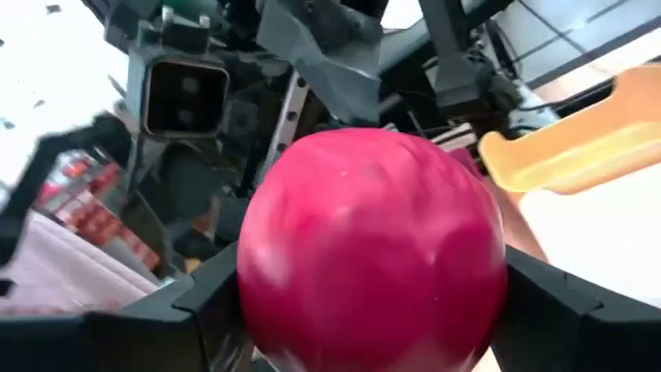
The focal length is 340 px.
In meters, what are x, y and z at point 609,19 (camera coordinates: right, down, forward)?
(1.905, -1.171, 2.305)

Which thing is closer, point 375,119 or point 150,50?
point 375,119

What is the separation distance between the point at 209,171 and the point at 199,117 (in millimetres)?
1129

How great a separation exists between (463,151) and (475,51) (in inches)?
5.38

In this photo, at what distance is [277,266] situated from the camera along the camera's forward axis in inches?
2.62

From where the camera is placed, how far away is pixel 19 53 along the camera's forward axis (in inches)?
120.80

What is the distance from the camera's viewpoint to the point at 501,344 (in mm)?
84

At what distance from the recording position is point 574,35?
242.0 centimetres

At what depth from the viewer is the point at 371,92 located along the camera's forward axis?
13.8 cm

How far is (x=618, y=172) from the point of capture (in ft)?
1.062

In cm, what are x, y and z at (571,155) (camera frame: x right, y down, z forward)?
(31.9, -4.4, 44.8)

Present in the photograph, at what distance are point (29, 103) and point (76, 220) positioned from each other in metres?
1.510

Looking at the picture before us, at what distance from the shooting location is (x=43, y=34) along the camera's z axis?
3119 millimetres

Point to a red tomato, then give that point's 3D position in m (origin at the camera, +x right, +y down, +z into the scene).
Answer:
[372, 248], at (0.007, 0.011, 0.063)

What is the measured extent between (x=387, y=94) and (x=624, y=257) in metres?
0.623

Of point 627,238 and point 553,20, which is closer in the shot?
point 627,238

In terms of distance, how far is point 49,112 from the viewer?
125.49 inches
